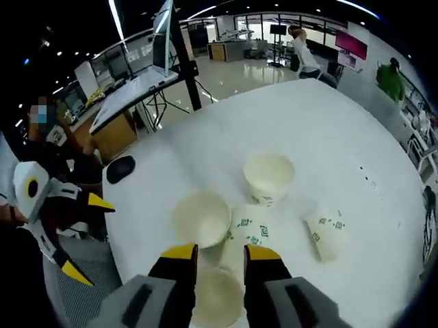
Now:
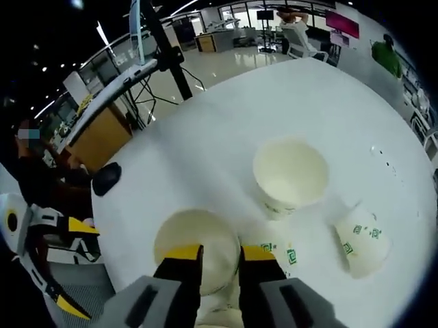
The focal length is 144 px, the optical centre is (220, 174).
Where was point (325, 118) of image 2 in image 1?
[313, 137]
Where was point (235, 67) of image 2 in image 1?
[242, 79]
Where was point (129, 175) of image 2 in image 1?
[141, 169]
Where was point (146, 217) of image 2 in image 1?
[155, 204]
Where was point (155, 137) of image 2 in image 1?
[167, 139]
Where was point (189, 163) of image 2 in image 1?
[195, 164]
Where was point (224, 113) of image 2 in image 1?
[227, 126]
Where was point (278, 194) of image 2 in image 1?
[258, 188]
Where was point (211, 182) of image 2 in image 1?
[212, 180]
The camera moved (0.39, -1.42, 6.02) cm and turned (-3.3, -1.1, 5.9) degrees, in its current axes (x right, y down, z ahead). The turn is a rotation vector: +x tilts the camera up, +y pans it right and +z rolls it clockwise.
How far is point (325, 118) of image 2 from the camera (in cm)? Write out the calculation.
Match in image 1: (313, 137)
Lens distortion: too large to triangulate
Estimated depth ≈ 24.1 cm
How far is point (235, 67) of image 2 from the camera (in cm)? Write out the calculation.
Match in image 1: (242, 79)
Lens distortion: too large to triangulate
Estimated depth ≈ 214.7 cm
